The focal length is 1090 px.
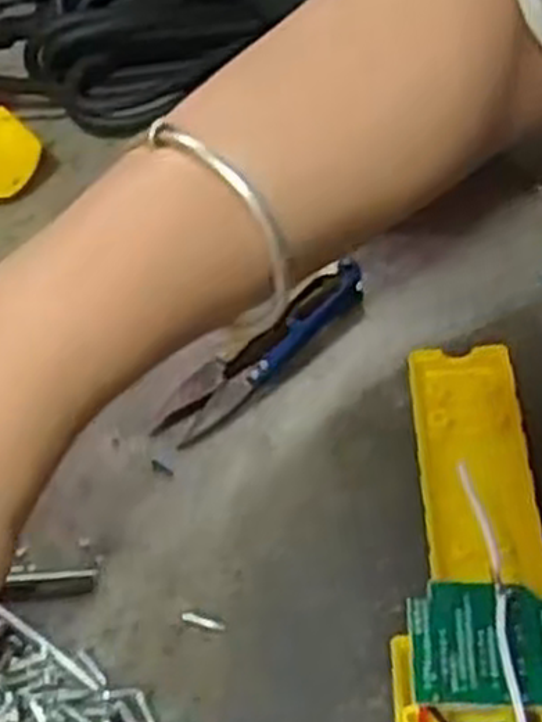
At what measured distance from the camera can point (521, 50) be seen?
34.9cm

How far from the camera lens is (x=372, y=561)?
0.35 m

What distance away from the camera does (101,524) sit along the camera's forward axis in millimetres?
368

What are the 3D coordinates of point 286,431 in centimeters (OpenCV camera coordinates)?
(0.5, 2.5, 38.7)

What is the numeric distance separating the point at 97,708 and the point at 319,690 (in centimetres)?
6.5

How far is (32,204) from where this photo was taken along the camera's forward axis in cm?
49.0

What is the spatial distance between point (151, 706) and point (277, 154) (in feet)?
0.54

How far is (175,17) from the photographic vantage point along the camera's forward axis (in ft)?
1.71

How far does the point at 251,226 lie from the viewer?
0.31m

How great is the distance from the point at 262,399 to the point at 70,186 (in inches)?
6.80

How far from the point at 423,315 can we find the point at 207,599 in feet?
0.47

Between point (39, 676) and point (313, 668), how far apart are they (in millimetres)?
82

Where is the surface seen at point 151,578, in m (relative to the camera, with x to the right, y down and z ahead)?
(-0.039, 0.070, 0.351)

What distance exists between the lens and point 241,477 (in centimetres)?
37.7

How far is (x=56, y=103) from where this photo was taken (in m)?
0.53

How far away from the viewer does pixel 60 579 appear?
0.35 m

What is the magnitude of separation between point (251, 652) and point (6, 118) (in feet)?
0.94

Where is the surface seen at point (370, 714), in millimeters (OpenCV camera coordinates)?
(29, 102, 314)
